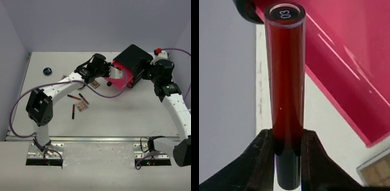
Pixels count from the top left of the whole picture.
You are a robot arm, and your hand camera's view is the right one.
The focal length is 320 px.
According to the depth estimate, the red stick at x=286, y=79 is eleven centimetres from the camera.
